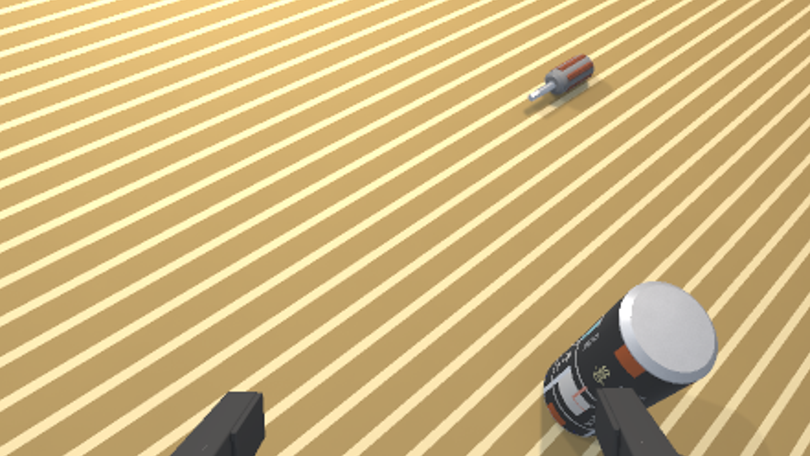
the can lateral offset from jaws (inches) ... 3.6 right
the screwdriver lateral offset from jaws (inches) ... 4.2 right
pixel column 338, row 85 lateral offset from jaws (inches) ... 4.0 left
